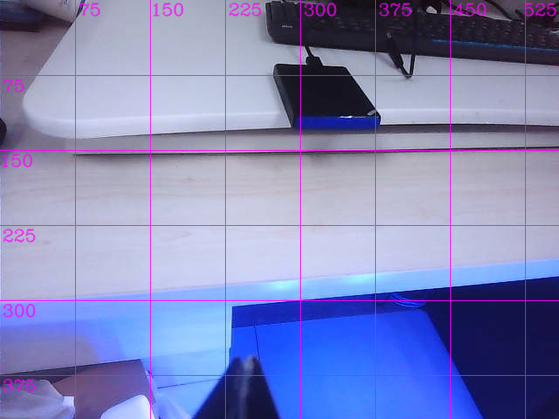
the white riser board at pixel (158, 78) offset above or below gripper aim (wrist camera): 0.4 cm up
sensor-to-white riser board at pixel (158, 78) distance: 38.8 cm
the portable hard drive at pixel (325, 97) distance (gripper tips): 31.2 cm
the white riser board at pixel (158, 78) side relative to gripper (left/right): Left
